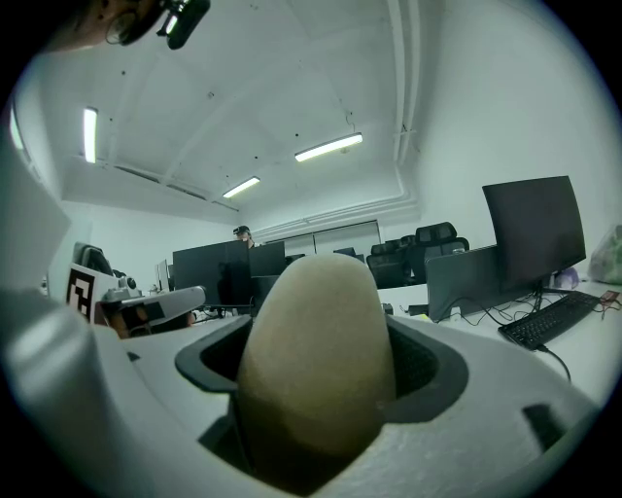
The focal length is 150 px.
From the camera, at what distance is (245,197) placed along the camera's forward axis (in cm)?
463.5

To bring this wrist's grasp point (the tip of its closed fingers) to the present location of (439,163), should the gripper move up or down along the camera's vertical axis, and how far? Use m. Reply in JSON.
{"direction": "up", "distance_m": 1.198}

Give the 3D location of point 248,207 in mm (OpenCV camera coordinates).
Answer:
(-2331, -1382, 5012)

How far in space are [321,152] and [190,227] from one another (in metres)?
3.910

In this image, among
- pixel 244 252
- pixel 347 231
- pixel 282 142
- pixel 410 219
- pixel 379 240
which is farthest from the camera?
pixel 347 231

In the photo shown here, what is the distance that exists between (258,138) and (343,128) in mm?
1629

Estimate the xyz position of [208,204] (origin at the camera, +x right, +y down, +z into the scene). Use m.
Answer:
(-3.303, -1.299, 4.013)

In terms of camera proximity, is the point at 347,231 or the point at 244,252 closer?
the point at 244,252

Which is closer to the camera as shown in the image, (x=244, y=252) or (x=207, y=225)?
(x=244, y=252)

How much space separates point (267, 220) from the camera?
459.8cm

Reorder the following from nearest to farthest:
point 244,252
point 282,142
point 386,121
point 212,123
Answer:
point 244,252 < point 212,123 < point 386,121 < point 282,142

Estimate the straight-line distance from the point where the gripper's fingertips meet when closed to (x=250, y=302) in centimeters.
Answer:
68.2

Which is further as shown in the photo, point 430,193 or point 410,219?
point 410,219

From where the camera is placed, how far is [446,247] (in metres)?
0.969

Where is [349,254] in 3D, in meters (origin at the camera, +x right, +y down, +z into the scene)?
(0.481, 0.114, 1.855)

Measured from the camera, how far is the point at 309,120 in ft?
6.802

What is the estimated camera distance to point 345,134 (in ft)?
7.973

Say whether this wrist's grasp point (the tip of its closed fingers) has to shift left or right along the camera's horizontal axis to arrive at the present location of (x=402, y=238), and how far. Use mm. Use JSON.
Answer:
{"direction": "right", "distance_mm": 1557}

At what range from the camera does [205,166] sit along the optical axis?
2731 mm

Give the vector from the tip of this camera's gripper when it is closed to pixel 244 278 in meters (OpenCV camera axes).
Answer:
(-0.339, 0.116, 0.592)

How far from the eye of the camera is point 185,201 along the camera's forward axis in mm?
3294

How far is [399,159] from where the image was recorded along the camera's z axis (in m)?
2.442

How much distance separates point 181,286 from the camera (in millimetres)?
731

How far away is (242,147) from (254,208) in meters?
2.574

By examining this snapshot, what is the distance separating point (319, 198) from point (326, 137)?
1.579 meters

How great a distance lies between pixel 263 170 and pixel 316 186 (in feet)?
4.722

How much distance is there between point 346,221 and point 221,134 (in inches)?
130.06
